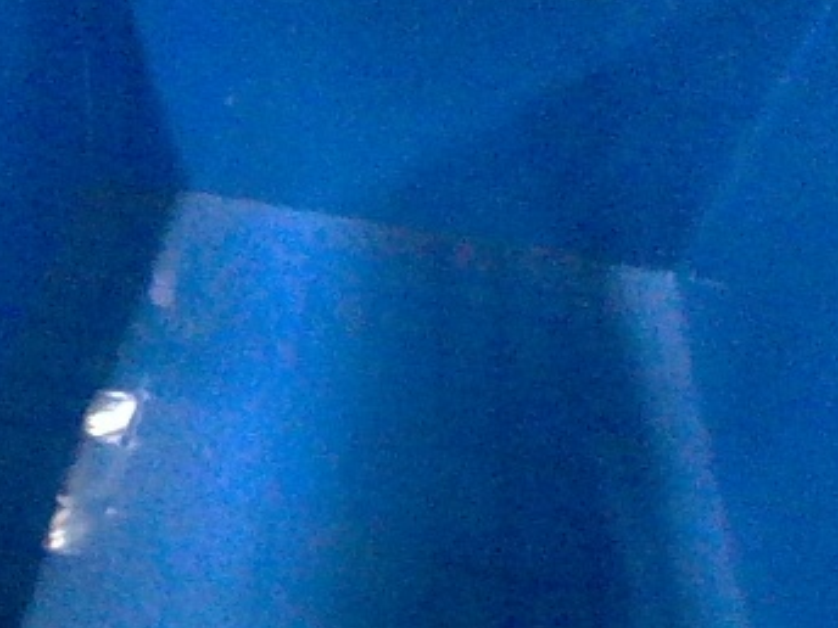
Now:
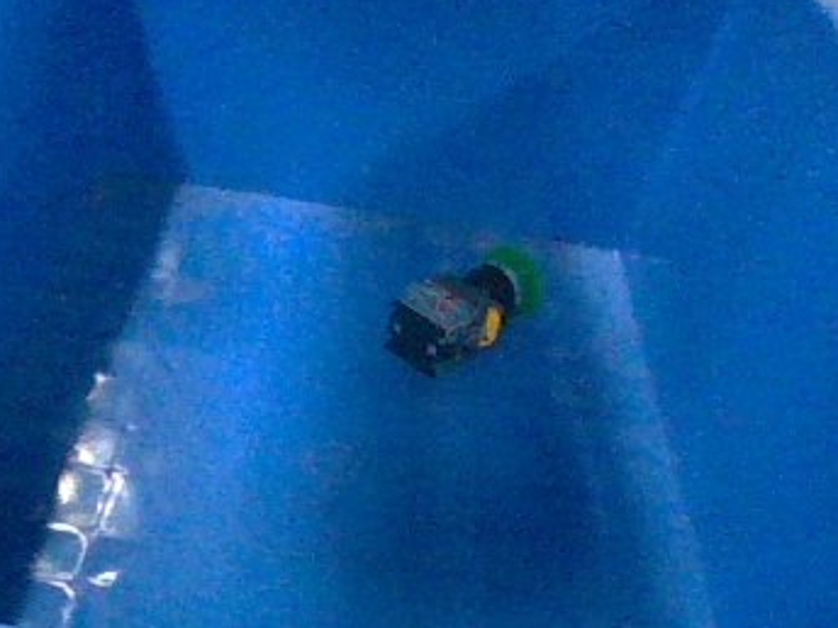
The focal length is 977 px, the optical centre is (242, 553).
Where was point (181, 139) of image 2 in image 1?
[179, 144]
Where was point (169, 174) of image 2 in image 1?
[166, 182]
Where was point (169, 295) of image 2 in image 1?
[163, 332]
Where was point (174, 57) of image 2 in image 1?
[169, 53]
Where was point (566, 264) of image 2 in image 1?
[612, 288]
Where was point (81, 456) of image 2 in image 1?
[58, 541]
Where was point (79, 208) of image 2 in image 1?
[63, 228]
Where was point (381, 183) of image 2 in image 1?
[404, 194]
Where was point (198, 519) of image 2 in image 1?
[189, 621]
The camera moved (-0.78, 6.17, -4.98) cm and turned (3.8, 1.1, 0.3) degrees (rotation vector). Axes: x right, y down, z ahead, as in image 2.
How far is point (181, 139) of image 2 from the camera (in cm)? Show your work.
In image 1: (179, 144)
Lens distortion: small
Without the rotation = (179, 144) rotated by (-3.8, -1.1, -0.3) degrees = (160, 218)
Parallax in y = 218 - 139 = 79 px
Pixels from centre = 218 - 553 = -335 px
Depth = (focal length × move down - pixels from centre × move ahead) / parallax = (977 × 6.17 - (-335) × (-4.98)) / 79 = (6028.09 - 1668.3) / 79 = 4359.79 / 79 = 55.2 cm
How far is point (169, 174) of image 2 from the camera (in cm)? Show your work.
In image 1: (166, 182)
Lens distortion: small
Without the rotation = (166, 182) rotated by (-3.8, -1.1, -0.3) degrees = (147, 254)
Parallax in y = 254 - 174 = 80 px
Pixels from centre = 254 - 553 = -299 px
Depth = (focal length × move down - pixels from centre × move ahead) / parallax = (977 × 6.17 - (-299) × (-4.98)) / 80 = (6028.09 - 1489.02) / 80 = 4539.07 / 80 = 56.7 cm
